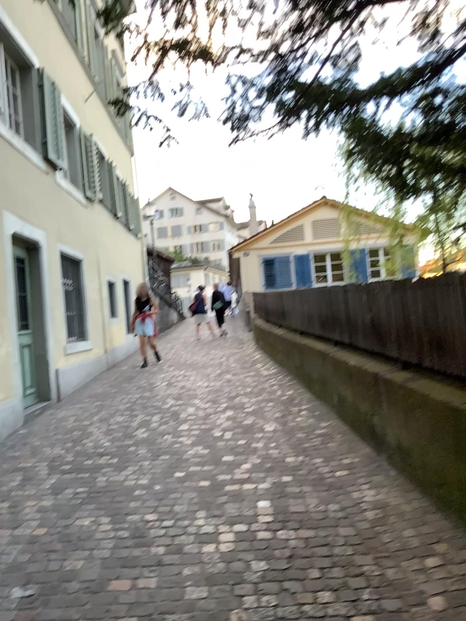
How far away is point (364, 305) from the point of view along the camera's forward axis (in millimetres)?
4457

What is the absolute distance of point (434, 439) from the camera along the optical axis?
9.84 ft

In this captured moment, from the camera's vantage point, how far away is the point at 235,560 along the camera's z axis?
2.60 metres

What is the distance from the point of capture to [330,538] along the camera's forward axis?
2.77 meters

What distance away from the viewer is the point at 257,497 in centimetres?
336

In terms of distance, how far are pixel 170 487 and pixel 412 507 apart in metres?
1.59

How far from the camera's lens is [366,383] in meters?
4.34

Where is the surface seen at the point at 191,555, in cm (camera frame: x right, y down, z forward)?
(-21, 130, 267)

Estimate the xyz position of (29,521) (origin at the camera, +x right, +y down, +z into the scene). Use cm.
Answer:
(-124, 133, 316)

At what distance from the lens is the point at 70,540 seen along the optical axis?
9.47ft

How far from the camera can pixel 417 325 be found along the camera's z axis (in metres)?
3.39

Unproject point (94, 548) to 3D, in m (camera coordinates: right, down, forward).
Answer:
(-0.74, 1.32, 2.79)

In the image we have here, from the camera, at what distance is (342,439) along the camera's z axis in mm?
4500

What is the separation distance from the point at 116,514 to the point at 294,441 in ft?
6.01

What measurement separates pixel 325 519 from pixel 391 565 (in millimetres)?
552
